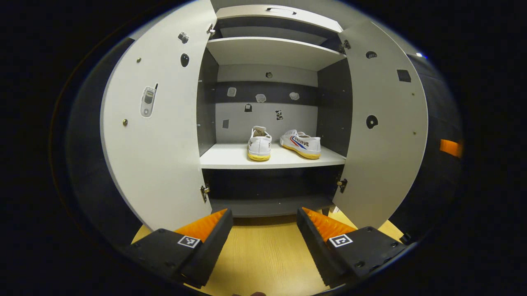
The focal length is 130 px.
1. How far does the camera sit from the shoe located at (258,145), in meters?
About 0.362 meters
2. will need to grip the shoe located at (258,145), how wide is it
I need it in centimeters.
About 6.7 centimeters
